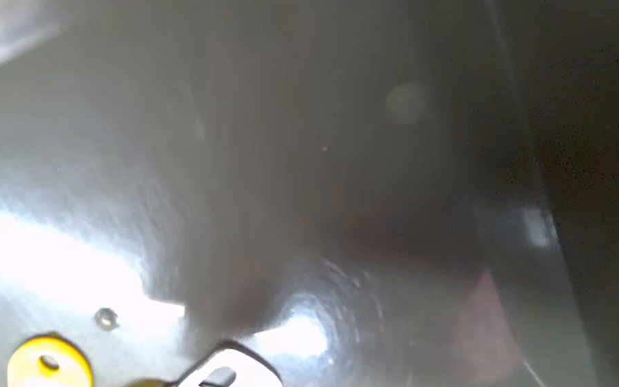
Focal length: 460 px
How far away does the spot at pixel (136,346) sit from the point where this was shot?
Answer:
10.5 centimetres
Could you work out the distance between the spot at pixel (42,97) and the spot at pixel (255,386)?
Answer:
7.9 centimetres
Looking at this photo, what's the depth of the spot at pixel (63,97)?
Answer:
8.5 centimetres
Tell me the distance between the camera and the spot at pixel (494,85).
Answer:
9.6 centimetres
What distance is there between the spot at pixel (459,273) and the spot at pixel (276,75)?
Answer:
5.4 centimetres
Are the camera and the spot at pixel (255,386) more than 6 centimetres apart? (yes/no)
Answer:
Yes
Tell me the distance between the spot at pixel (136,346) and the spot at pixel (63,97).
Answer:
5.7 centimetres
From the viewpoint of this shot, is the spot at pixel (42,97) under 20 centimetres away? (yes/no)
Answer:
Yes
